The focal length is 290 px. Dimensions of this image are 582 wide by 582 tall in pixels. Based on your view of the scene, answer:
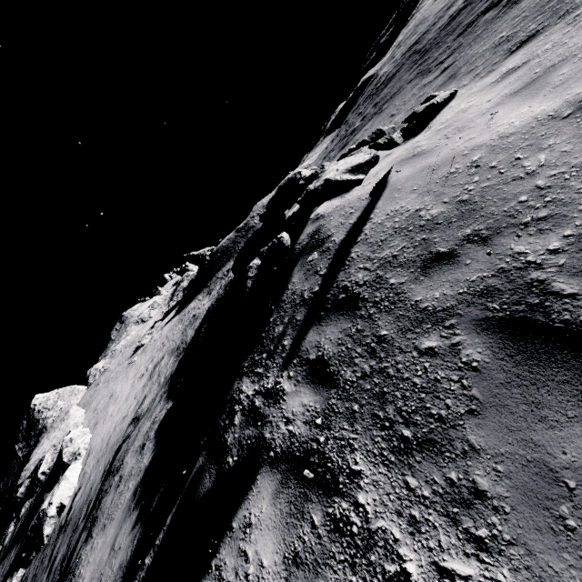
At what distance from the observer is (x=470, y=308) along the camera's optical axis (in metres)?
2.77

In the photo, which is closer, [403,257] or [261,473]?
[261,473]

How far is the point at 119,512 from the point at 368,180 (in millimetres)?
9301

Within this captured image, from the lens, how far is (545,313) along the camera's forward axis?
2.29m

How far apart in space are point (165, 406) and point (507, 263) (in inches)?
414

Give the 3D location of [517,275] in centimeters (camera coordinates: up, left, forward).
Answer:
(14, -203, 260)

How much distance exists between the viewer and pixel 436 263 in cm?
336

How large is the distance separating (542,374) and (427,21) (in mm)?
23373

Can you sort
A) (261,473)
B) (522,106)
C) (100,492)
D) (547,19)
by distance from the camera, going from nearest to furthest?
(261,473) → (522,106) → (547,19) → (100,492)

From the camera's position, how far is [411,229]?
3994 mm

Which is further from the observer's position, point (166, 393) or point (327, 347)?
point (166, 393)

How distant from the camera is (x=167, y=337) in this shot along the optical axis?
107 ft

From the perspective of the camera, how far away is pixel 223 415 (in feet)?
15.5

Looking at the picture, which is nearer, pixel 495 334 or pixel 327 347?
pixel 495 334

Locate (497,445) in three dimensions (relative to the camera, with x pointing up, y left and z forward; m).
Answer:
(-1.10, -1.48, 2.08)

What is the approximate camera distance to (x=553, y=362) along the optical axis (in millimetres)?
2090

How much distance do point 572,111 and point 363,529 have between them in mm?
4559

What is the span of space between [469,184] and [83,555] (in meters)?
10.9

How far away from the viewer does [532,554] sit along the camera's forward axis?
170 centimetres

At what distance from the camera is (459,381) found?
2496mm

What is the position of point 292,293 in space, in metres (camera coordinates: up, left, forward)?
(-0.04, -0.03, 5.62)

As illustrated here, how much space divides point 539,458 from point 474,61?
8323mm

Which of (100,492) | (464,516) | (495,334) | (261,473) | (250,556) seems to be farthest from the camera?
(100,492)
